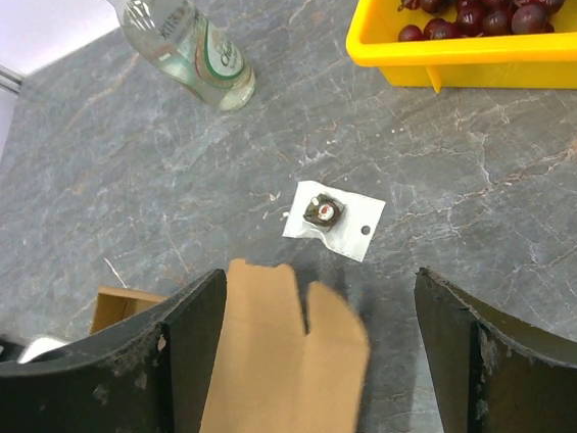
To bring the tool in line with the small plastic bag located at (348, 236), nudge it right.
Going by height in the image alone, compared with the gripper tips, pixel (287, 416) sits lower.
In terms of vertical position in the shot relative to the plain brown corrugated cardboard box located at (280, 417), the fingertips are further up.
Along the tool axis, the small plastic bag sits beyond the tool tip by 121 millimetres.
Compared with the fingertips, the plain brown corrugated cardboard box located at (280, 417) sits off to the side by 31 millimetres to the left.
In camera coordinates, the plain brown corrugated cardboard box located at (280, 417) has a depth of 293 millimetres.
